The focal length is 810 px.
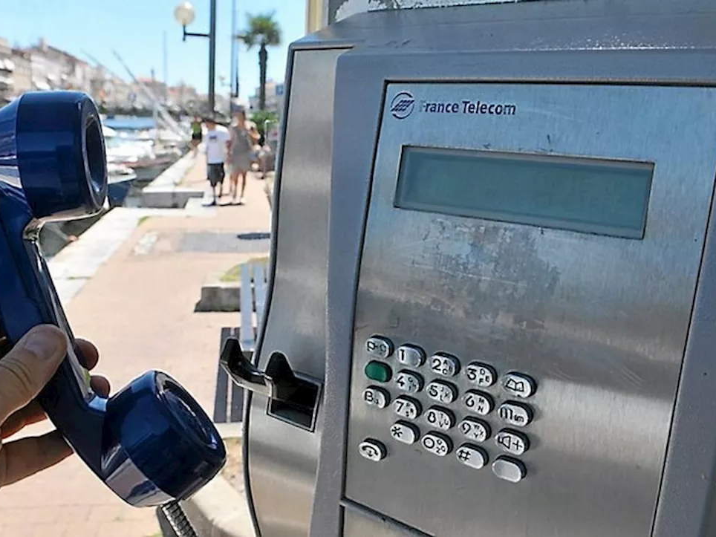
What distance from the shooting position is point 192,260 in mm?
7214

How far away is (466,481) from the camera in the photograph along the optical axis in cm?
80

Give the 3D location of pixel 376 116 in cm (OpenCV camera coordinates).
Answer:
(2, -16, 84)

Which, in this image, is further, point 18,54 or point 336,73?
point 18,54

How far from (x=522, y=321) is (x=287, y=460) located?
419mm

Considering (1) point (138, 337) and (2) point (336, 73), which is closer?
(2) point (336, 73)

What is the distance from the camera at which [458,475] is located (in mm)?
805

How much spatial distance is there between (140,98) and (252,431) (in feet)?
87.2

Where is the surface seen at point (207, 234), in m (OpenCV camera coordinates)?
(-1.59, -0.36, 8.48)

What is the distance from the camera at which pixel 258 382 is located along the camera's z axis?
983 mm

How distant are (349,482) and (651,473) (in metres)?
0.33

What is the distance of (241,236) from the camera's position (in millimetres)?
8270

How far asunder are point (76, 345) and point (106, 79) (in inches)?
828

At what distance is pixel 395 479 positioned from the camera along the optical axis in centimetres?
85

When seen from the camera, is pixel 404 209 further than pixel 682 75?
Yes

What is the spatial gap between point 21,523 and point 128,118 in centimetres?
3772

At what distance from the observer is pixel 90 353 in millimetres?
1117

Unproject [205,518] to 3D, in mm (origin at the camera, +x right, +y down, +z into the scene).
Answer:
(-442, 723, 2325)

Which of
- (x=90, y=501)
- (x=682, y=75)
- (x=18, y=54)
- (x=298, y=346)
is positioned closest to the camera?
(x=682, y=75)

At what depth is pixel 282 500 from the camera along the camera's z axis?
1039 mm

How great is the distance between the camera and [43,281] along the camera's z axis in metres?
0.99

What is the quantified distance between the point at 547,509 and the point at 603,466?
0.23 feet

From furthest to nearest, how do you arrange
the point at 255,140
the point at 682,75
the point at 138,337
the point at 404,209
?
the point at 255,140 → the point at 138,337 → the point at 404,209 → the point at 682,75
